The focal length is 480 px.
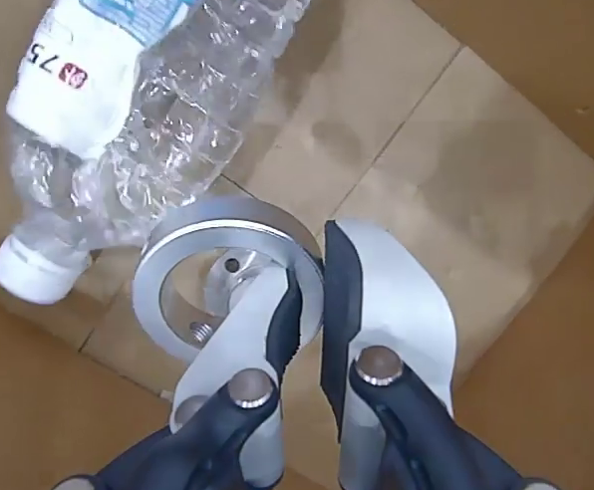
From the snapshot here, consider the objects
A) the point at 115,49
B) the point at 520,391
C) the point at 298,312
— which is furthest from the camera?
the point at 520,391

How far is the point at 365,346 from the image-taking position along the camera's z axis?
0.088 m

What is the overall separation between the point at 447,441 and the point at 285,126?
0.172m

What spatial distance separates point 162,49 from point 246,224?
0.263 ft

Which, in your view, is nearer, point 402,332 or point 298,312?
point 402,332

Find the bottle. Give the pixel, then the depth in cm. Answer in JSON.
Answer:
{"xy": [154, 36], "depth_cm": 15.6}

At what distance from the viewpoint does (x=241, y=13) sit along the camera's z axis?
0.533ft

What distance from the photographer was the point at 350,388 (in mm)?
84

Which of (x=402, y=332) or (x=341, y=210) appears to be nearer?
(x=402, y=332)

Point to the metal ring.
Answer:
(201, 217)

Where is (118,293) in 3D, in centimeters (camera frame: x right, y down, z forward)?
(-8.5, 2.4, 23.8)

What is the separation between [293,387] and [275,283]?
0.154m

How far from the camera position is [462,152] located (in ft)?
0.742

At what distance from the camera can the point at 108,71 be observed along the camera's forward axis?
156mm

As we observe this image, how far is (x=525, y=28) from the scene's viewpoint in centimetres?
16.1

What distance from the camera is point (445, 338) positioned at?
89mm

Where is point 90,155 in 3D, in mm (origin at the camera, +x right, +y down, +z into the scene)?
(-70, -29, 167)

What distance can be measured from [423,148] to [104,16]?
0.473 feet

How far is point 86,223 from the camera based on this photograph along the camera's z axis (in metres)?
0.181
